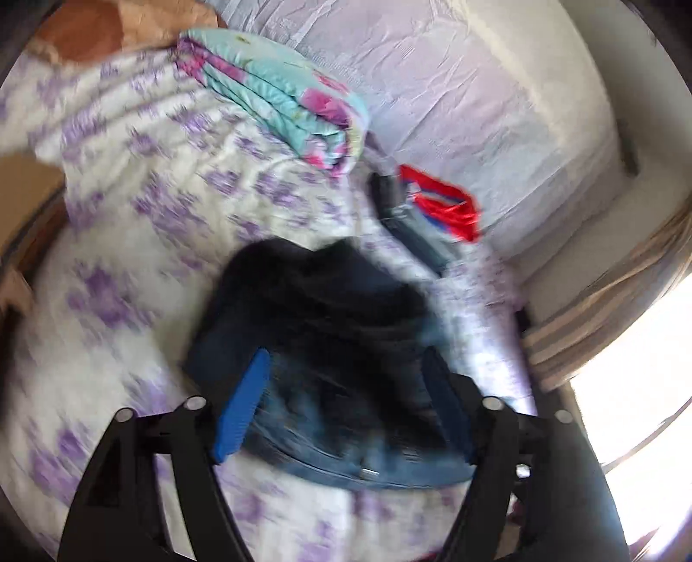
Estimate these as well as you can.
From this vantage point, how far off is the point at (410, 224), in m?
0.561 m
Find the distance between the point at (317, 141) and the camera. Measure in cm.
40.7 cm
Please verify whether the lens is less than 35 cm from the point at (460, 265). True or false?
false
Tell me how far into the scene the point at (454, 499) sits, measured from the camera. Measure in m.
0.220 m
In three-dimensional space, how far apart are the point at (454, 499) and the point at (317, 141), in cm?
56.7 cm
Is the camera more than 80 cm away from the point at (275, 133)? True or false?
false
